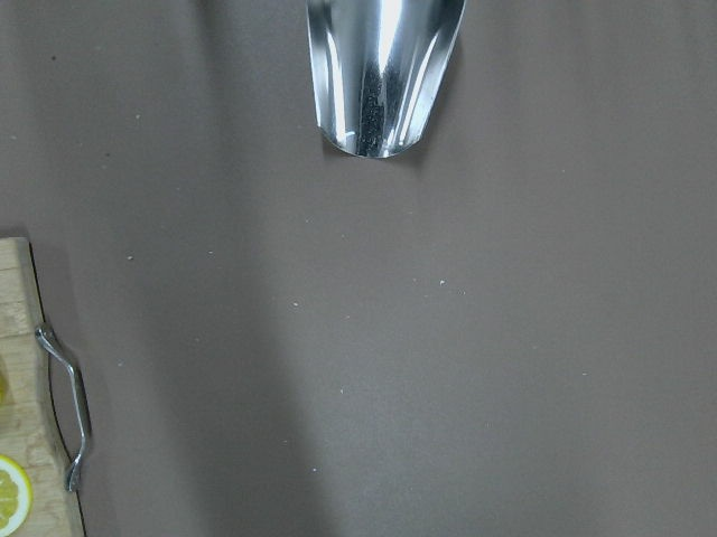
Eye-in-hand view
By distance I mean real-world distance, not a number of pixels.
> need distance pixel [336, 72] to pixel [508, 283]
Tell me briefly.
The distance of pixel [336, 72] from pixel [508, 283] is about 181mm.
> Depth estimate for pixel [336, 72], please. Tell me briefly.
Pixel [336, 72] appears at a camera distance of 325mm.
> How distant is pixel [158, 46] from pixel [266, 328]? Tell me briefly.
As the crow flies, pixel [266, 328] to pixel [158, 46] is 203mm.
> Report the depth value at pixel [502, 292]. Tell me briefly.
The camera depth at pixel [502, 292] is 360mm.
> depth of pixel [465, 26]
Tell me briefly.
Pixel [465, 26] has a depth from the camera of 348mm.
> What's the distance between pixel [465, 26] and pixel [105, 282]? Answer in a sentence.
The vector from pixel [465, 26] to pixel [105, 282] has a length of 300mm.
